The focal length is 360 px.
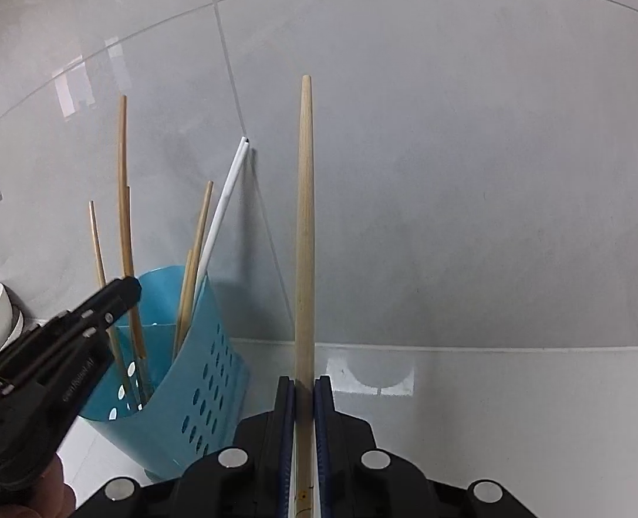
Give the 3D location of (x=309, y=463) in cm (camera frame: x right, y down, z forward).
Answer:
(-0.3, 7.2, 11.4)

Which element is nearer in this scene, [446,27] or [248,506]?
[248,506]

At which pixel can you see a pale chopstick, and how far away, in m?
(306, 212), 0.142 m

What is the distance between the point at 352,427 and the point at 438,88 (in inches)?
8.57

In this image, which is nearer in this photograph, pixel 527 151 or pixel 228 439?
pixel 527 151

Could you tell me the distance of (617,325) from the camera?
28.5 cm

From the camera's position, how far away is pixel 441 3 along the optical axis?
18.2 centimetres

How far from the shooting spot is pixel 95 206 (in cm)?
33.2

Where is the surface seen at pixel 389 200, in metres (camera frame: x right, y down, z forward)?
(0.054, -0.046, 0.274)

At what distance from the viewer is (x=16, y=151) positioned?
0.997ft

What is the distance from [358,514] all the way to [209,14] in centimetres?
28.9

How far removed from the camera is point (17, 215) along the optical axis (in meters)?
0.364

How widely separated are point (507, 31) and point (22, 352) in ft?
1.176

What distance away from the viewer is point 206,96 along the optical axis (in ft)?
0.819

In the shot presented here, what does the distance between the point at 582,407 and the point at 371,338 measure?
23.4cm

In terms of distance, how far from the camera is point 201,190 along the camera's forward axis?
30.0cm

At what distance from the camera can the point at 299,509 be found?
10.8cm

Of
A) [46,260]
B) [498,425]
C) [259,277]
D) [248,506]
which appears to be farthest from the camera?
[46,260]
